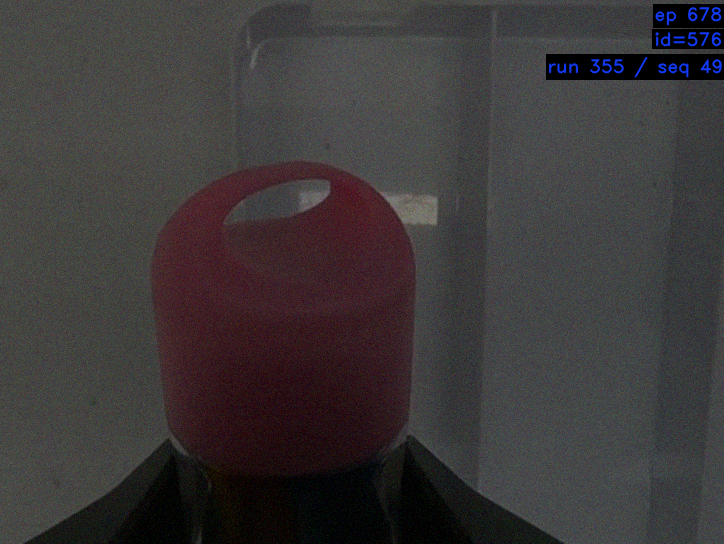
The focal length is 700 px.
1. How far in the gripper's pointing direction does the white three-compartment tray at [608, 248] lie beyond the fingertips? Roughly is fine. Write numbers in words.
One hundred four millimetres
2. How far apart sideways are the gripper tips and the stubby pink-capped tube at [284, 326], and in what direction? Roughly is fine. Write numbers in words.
One millimetre to the left
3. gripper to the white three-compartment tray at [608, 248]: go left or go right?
Right
